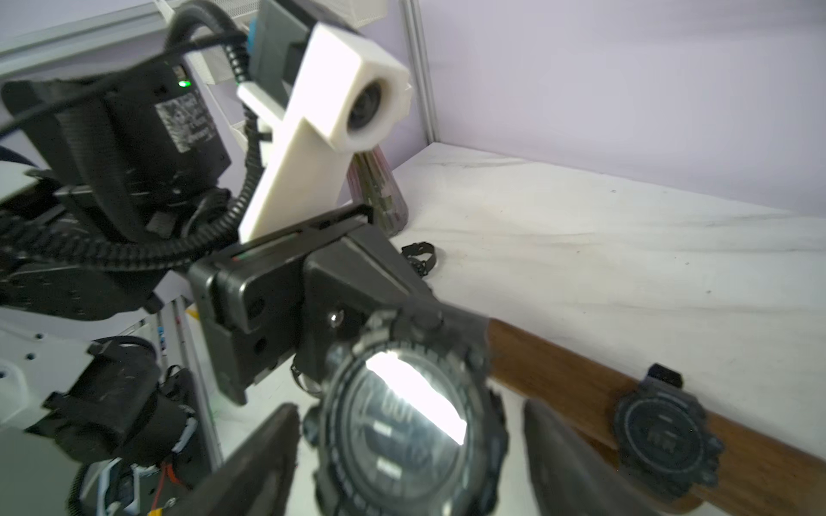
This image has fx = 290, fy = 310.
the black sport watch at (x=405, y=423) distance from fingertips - 3 cm
